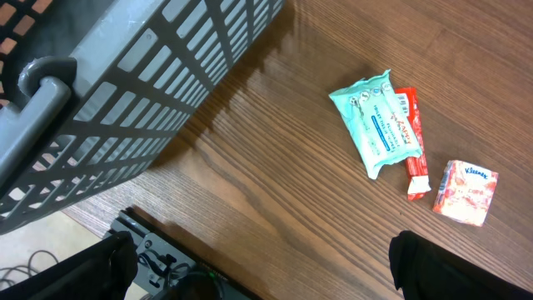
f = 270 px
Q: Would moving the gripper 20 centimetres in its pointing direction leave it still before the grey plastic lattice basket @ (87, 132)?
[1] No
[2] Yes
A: 1
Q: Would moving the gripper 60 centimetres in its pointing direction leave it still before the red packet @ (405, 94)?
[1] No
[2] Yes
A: 1
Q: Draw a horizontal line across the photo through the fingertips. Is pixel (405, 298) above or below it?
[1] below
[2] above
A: 1
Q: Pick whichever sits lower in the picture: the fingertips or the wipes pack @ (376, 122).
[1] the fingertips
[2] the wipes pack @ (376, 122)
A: 1
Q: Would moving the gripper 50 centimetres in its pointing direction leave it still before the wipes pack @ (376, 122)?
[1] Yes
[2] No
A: 2
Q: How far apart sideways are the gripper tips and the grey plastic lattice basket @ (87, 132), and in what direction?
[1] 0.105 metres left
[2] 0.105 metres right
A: 1
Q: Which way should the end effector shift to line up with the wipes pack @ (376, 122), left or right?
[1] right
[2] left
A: 1
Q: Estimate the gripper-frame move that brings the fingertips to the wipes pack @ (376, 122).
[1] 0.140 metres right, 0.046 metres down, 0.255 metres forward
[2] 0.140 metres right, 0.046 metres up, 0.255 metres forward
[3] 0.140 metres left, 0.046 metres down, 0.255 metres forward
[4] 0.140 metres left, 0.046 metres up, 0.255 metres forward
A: 1
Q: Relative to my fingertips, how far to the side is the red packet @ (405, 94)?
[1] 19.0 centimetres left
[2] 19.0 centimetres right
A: 2
